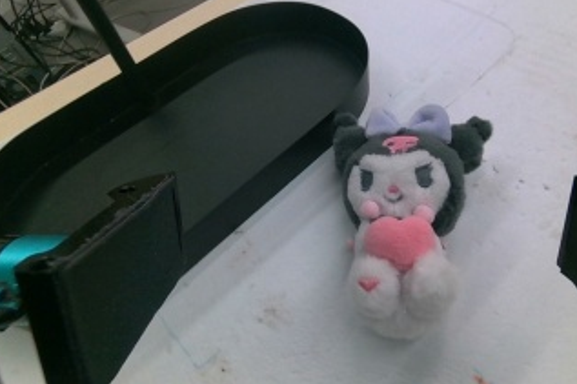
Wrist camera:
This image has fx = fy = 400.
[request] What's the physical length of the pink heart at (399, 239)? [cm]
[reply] 2.9 cm
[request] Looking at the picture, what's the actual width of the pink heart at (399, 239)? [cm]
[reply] 2.1 cm
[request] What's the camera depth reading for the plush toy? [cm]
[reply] 19.0 cm
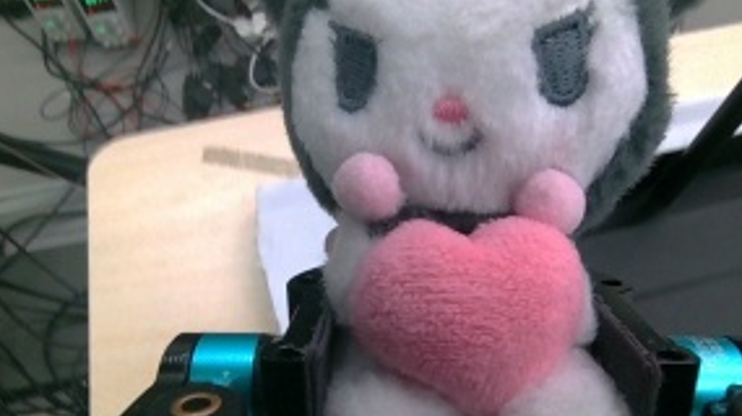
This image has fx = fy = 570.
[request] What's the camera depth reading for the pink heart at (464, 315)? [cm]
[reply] 5.7 cm
